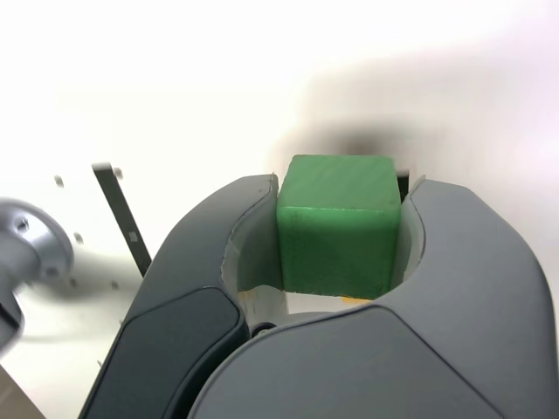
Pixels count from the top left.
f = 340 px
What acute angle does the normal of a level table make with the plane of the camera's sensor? ~60 deg.
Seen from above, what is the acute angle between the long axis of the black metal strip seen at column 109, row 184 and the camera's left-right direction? ~81 deg.
